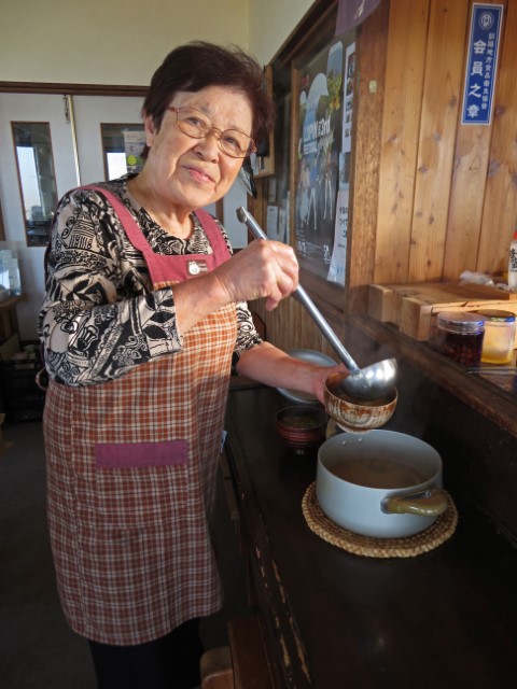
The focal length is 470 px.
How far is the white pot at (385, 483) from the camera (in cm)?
90.1
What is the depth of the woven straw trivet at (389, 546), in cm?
85.7
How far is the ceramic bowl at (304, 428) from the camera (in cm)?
121.4
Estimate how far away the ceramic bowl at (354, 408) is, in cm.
91.0
